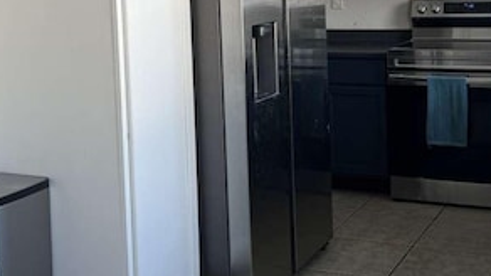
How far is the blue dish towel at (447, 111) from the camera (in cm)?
447.3
